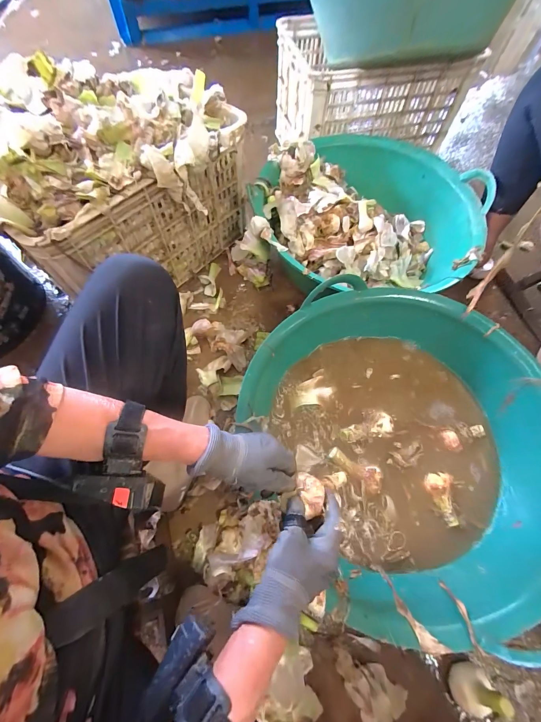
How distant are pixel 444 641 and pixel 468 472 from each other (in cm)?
27.5

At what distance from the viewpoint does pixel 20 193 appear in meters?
0.483

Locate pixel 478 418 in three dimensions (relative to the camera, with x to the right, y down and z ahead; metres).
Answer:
(0.427, 0.118, 0.595)

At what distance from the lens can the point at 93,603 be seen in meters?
0.250

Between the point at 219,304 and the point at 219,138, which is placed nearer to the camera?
the point at 219,138

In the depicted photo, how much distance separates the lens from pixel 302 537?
295 millimetres

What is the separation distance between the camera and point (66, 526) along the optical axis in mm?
268

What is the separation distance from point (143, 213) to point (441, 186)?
77.6cm

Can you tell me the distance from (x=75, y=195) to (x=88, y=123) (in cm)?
13.0

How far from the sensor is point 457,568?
0.472 meters

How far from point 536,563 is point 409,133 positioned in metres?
1.208

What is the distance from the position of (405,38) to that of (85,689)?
1.231m

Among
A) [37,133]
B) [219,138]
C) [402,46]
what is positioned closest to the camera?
[37,133]

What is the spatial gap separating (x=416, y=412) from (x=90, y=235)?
2.346ft

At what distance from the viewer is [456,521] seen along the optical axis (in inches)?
20.03

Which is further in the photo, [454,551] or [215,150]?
[215,150]

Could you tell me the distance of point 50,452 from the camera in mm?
271

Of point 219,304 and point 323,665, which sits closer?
point 323,665

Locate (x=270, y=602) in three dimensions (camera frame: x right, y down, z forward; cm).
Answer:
(0.0, 21.3, 25.6)

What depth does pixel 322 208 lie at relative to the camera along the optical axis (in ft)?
2.488

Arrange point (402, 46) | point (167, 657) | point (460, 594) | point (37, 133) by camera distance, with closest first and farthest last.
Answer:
point (167, 657), point (460, 594), point (37, 133), point (402, 46)

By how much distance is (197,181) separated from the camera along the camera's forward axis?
0.668 metres

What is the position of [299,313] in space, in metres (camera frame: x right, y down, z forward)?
(0.055, -0.092, 0.555)
